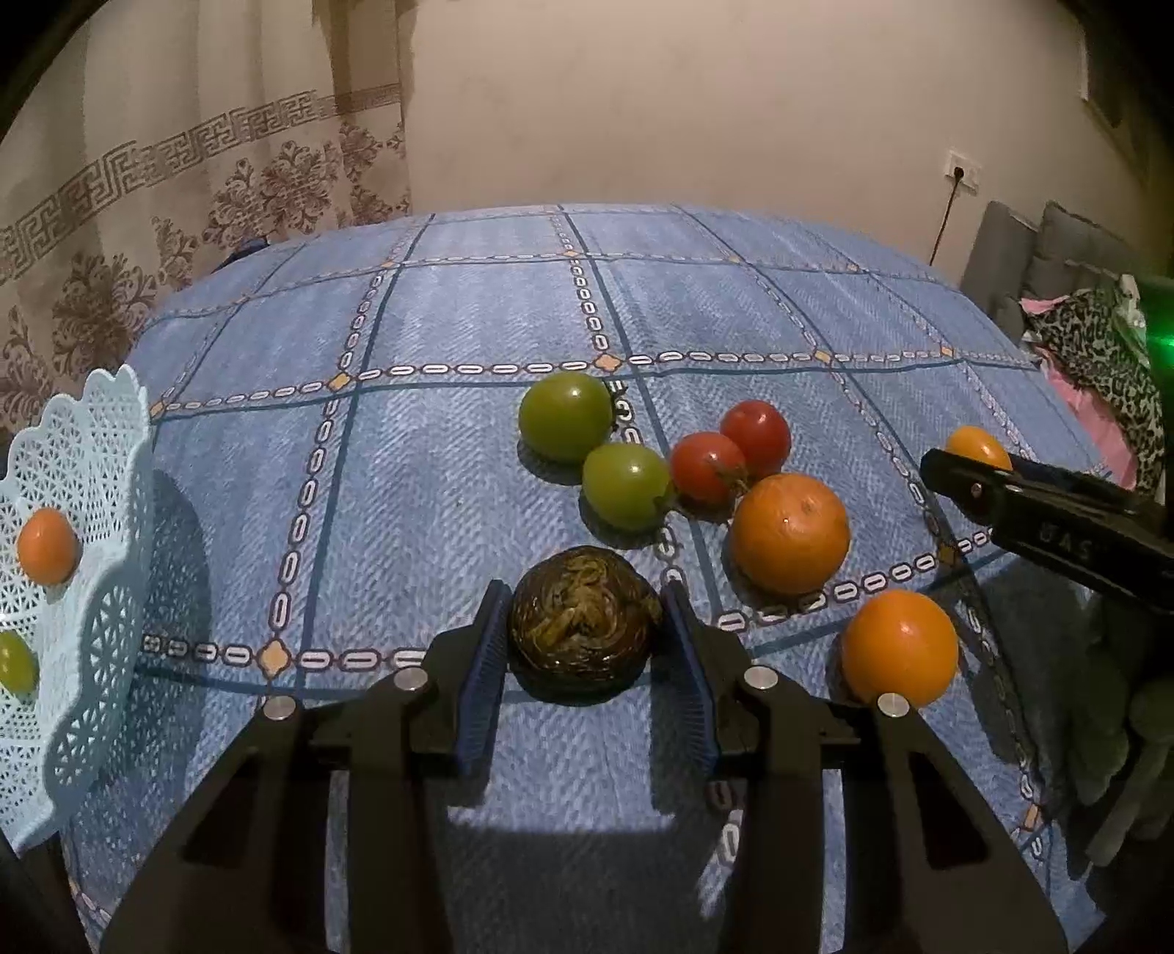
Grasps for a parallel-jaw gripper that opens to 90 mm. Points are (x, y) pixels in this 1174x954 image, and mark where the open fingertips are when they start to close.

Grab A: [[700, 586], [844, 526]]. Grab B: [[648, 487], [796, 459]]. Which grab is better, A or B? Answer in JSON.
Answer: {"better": "A", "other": "misses"}

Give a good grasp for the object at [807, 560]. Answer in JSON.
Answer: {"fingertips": [[754, 461], [805, 658]]}

